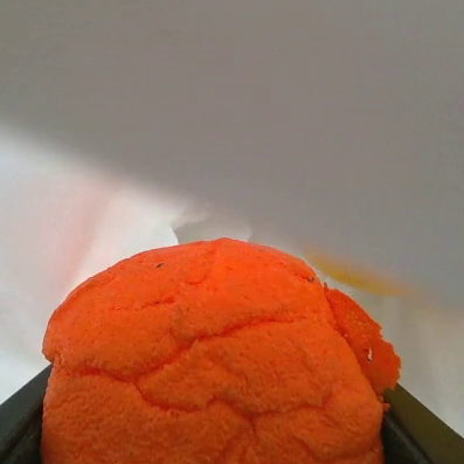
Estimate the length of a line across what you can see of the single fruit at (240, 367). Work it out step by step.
Physical span ≈ 6.0 cm
Opposite edges: (52, 367), (399, 367)
Apparent span = 399 − 52 = 347 px
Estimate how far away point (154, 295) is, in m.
0.078
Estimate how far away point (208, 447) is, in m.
0.066
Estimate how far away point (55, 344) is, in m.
0.078
